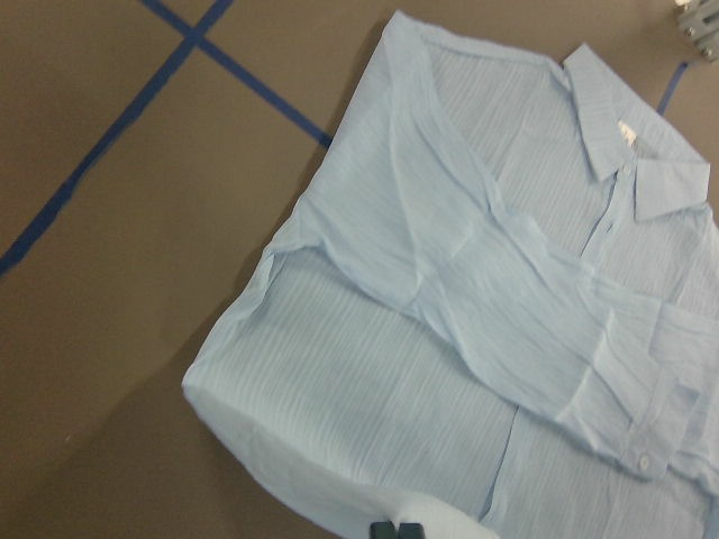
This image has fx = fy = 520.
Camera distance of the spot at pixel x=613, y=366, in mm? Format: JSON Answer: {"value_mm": 494}
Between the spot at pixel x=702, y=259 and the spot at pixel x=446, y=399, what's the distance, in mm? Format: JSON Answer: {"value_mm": 350}
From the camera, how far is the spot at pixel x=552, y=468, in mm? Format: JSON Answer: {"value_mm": 464}
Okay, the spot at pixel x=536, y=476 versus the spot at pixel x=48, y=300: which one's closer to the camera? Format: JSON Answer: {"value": "spot at pixel x=48, y=300"}
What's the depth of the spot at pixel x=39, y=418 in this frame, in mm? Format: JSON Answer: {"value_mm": 323}
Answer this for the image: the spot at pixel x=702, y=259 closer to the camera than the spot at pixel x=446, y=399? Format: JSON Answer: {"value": false}
